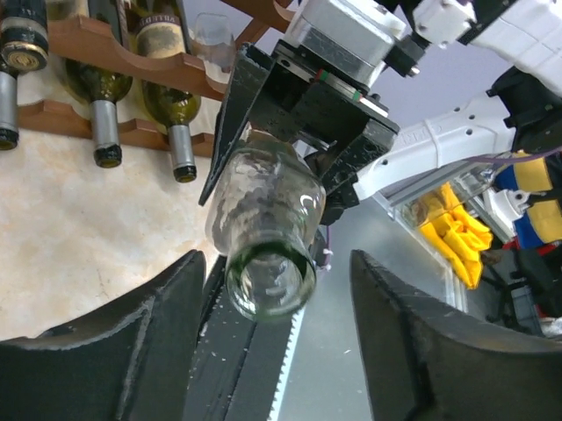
Depth to the surface at [154, 181], please.
(a) 2179 mm
(b) 1012 mm
(c) 218 mm
(d) 470 mm

d

depth check: the surface at [248, 253] beyond the surface at [296, 74]?
(a) Yes
(b) No

b

Which has the larger distance to the camera, the surface at [238, 320] or the surface at [241, 30]?
(a) the surface at [241, 30]
(b) the surface at [238, 320]

a

Let me know the depth of the surface at [512, 198].
(a) 657 mm
(b) 1342 mm
(c) 2740 mm

b

From where this photo was taken, how far away is the surface at [367, 360]?
(a) 117 mm
(b) 54 mm

a

How much distance lies between the surface at [241, 30] and the surface at [512, 198], point to point?
(a) 1156 mm
(b) 2173 mm
(c) 4082 mm

a

